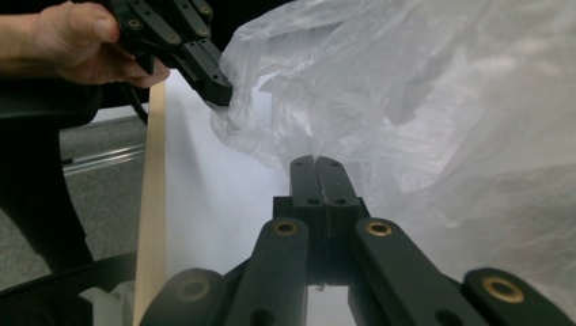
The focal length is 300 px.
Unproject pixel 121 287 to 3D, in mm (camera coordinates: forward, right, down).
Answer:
(326, -184, 139)

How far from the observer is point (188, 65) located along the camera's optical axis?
192 mm

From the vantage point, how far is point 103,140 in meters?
1.408

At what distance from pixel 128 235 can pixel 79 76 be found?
0.933 m

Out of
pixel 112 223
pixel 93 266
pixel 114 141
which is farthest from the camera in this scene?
pixel 114 141

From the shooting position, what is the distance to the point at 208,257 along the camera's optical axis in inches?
8.75

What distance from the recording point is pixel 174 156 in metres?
0.300

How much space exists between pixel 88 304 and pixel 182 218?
0.655 ft

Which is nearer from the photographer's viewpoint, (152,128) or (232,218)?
(232,218)

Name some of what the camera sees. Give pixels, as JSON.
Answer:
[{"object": "film", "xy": [436, 122]}]

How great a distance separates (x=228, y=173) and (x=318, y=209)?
211 mm

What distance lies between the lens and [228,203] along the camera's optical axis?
25.7cm

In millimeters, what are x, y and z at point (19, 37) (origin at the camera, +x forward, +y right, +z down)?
(236, -215, -101)

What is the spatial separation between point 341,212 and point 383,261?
0.074ft

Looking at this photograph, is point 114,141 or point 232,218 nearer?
point 232,218

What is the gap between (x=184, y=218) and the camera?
0.249 m

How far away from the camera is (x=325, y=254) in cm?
8.1

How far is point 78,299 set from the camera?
0.347 meters
